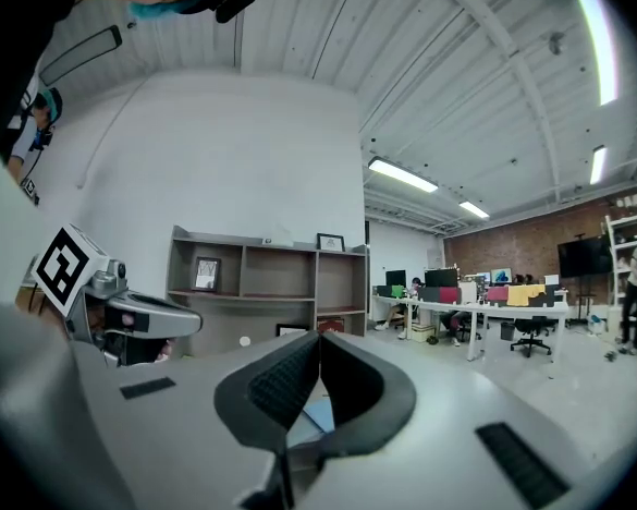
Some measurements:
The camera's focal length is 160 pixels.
**How much farther from the viewer is the point at (x=375, y=272) than the point at (x=340, y=133) (mm)? Leave out the unit.**
2937

**how far away is the point at (x=178, y=284) from the camera in this shot
I need it in mm. Leave out the unit.**
597

**At what distance from the camera does the point at (x=188, y=207) appear (mm)? Leave out the unit.**
686

**What distance is there between the point at (x=375, y=272) and the point at (x=239, y=125) (mm)? Leave out the unit.**
3905

